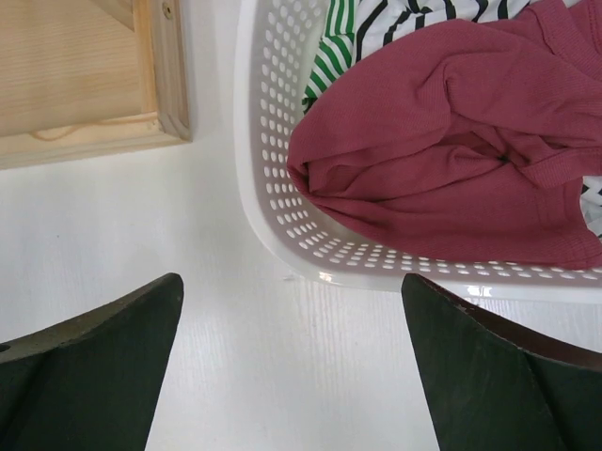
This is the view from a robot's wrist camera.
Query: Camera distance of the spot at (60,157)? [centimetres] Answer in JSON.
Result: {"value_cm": 35.1}
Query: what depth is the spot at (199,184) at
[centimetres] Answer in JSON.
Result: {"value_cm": 33.9}
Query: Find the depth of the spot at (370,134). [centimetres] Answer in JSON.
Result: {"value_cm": 23.1}
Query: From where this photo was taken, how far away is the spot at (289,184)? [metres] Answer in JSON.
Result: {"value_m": 0.272}
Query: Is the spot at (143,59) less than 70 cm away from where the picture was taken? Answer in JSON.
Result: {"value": true}
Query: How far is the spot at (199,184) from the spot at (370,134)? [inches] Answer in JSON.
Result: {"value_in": 6.9}
